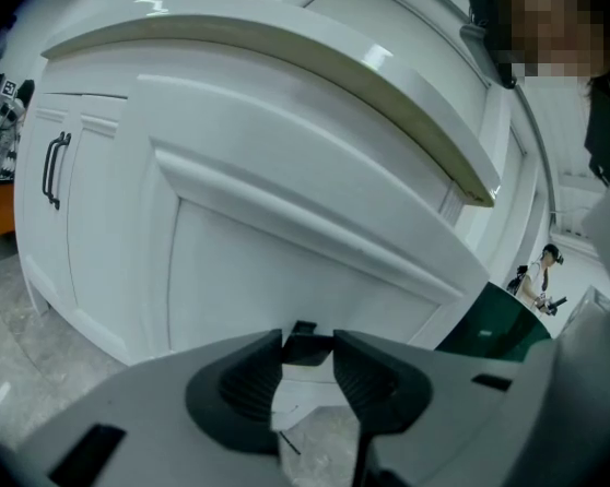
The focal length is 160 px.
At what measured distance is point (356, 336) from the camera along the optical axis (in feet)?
0.278

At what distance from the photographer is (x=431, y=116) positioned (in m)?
0.115

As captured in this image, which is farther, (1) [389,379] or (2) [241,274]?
(2) [241,274]

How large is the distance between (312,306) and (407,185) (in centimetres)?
17.2

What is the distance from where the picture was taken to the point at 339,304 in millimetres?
120

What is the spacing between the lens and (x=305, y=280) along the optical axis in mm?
114

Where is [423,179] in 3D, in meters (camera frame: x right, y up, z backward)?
(0.145, 0.081, -0.171)

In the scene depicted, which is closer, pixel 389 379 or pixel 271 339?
pixel 389 379

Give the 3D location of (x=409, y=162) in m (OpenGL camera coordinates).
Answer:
(0.120, 0.097, -0.163)

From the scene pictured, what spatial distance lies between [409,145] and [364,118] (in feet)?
0.204

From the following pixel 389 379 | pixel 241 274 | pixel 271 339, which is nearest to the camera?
pixel 389 379

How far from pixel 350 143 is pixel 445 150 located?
0.374 feet

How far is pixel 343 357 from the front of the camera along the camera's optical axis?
0.279 feet

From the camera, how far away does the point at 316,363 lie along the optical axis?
94 millimetres

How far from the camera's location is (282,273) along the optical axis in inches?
4.41

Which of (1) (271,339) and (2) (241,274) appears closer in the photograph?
(1) (271,339)

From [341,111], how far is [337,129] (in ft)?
0.065

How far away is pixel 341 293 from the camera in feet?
0.388

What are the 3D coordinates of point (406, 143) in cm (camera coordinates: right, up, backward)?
(11.4, 11.7, -15.6)

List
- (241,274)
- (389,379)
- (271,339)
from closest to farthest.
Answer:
1. (389,379)
2. (271,339)
3. (241,274)

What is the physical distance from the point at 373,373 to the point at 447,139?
0.220 metres

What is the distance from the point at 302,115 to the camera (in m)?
0.140

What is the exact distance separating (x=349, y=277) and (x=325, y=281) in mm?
18
